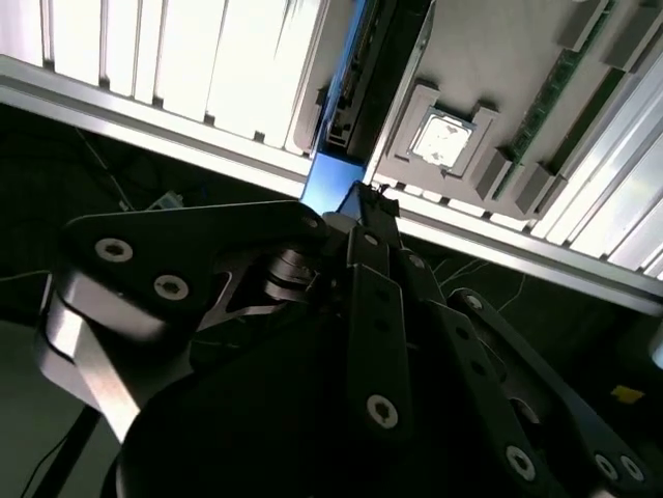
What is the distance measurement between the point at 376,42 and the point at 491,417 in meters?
0.121

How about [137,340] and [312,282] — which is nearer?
[137,340]

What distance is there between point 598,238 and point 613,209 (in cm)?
2.8

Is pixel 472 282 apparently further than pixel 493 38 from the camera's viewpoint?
Yes

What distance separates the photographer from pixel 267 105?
0.992 feet

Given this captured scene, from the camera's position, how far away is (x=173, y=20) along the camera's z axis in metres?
0.274

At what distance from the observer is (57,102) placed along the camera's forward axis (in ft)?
1.003

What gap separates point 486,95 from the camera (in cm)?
28.6

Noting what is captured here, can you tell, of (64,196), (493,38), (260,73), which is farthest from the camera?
(64,196)

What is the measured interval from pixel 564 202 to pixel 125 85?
35.4 centimetres

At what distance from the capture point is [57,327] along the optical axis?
2.96 inches

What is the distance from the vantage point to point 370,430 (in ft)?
0.200

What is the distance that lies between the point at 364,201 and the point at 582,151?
9.85 inches

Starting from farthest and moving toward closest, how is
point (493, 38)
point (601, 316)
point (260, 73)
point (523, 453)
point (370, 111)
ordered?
point (601, 316) > point (260, 73) > point (493, 38) > point (370, 111) > point (523, 453)

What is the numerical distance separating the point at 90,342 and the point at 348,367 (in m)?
0.045

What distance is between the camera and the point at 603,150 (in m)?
0.310

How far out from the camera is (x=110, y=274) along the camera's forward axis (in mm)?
68

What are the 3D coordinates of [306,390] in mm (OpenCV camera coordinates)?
(-4, 25, 72)

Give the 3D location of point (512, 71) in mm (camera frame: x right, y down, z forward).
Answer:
(124, -120, 277)

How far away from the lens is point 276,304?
0.110 metres

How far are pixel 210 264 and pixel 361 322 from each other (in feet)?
0.106

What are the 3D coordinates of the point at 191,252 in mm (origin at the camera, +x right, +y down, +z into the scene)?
(-28, 1, 82)

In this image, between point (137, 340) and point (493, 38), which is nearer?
point (137, 340)
